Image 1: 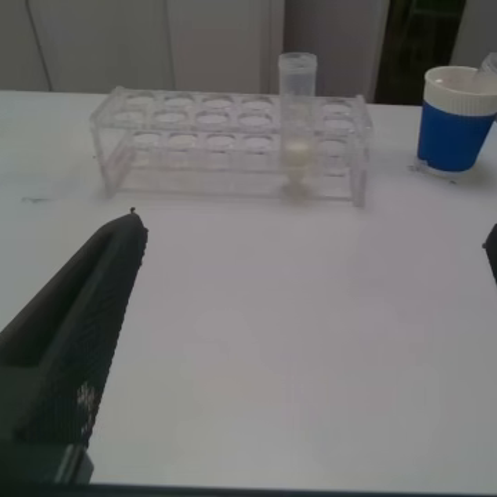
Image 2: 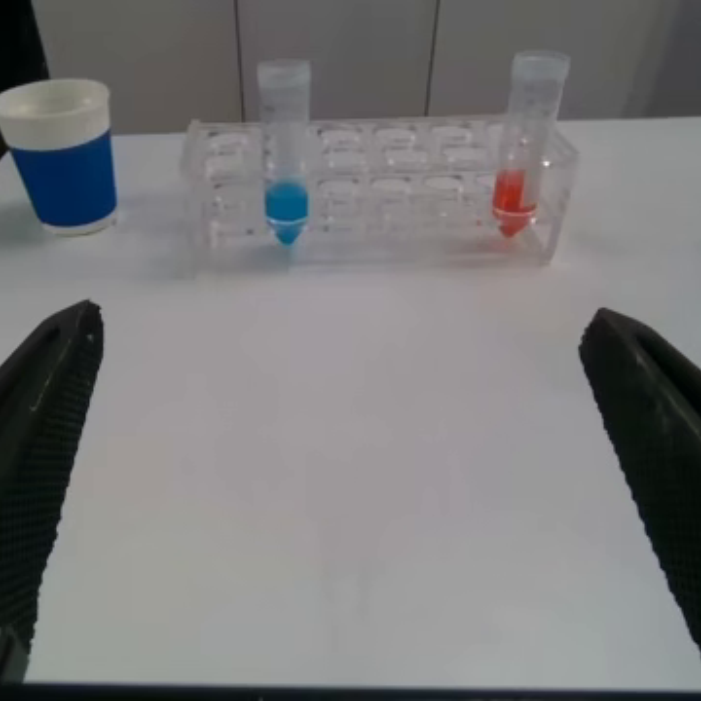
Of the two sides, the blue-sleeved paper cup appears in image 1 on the right.
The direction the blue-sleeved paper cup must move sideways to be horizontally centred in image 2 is right.
